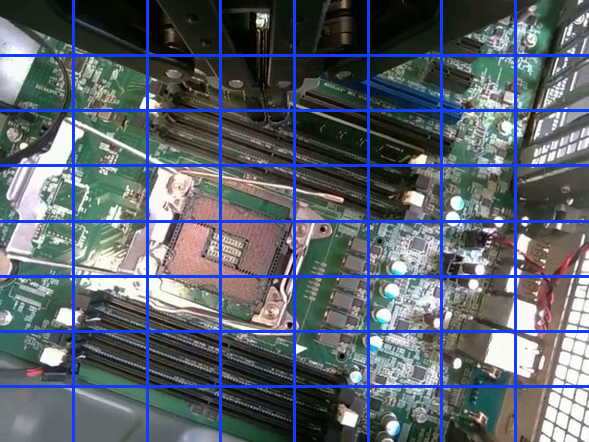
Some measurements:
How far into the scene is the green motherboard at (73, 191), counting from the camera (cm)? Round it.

roughly 20cm

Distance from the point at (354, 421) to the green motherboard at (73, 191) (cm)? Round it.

roughly 19cm

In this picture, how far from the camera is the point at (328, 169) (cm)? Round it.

roughly 20cm

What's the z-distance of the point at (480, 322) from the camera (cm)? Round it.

roughly 19cm

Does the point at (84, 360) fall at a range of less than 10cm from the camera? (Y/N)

N

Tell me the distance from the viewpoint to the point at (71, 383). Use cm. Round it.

roughly 18cm

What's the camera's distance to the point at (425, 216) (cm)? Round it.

roughly 20cm

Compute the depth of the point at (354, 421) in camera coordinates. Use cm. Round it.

roughly 17cm

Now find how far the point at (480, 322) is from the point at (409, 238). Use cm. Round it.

roughly 6cm

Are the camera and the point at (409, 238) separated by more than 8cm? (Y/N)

Y

